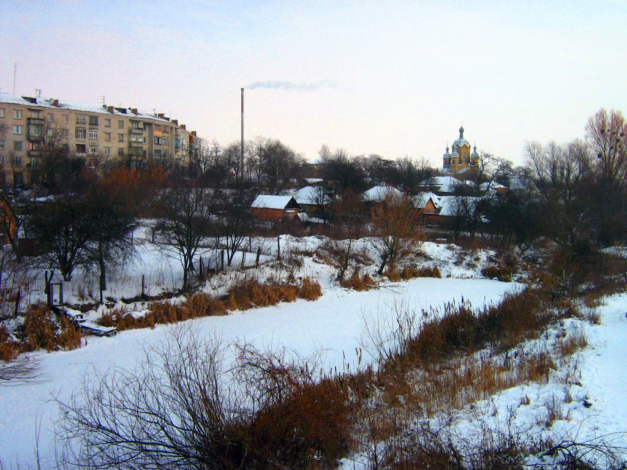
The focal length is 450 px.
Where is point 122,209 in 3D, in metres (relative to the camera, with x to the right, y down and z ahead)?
(-6.78, -0.90, 15.81)

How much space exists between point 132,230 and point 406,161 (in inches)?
2082

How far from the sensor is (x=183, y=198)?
1719 cm

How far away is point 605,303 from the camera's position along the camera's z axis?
1125cm

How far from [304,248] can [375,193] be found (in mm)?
14273

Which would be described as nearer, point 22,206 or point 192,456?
point 192,456

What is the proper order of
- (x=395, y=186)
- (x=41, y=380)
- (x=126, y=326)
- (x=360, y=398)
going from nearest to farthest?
(x=360, y=398) → (x=41, y=380) → (x=126, y=326) → (x=395, y=186)

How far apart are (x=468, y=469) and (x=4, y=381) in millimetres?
9020

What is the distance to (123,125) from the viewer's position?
4881 centimetres

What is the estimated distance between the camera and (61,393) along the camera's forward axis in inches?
334

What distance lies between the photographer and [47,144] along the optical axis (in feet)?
112

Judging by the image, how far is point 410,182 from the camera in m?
49.6

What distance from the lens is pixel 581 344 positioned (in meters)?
8.06

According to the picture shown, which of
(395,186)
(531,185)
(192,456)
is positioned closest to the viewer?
(192,456)

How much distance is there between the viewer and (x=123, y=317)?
13453mm

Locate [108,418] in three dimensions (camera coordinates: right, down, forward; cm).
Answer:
(-267, 239, 579)

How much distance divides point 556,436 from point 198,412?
156 inches

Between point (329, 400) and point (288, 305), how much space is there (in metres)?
11.3

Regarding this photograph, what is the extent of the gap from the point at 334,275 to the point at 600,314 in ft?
40.0

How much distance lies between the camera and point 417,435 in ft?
16.6

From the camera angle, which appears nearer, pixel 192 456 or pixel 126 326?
pixel 192 456

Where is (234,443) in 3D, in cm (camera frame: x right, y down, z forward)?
(-84, 222, 473)

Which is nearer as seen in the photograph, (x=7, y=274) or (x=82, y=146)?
(x=7, y=274)
